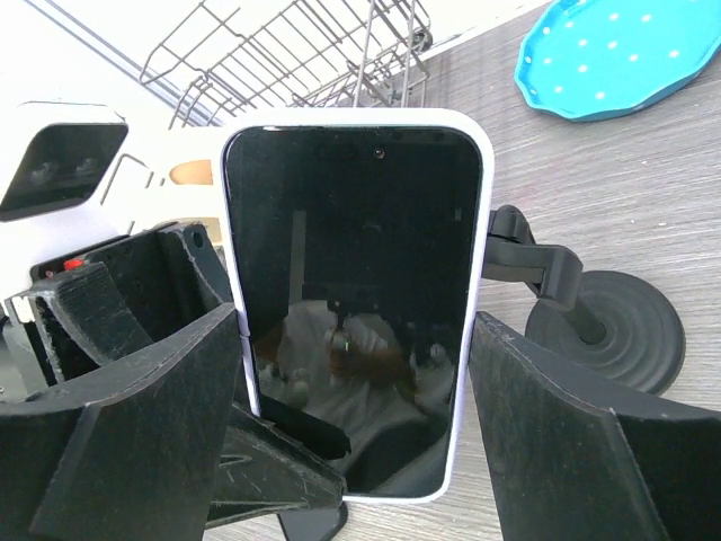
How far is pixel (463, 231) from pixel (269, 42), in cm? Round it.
The distance is about 67 centimeters.
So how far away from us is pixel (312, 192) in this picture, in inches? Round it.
The camera is 5 inches from pixel (312, 192).
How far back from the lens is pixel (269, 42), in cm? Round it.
About 68 centimeters from the camera.
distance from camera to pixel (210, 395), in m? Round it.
Around 0.11 meters.
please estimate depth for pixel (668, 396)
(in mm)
Around 306 millimeters.
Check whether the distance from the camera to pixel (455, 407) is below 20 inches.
yes
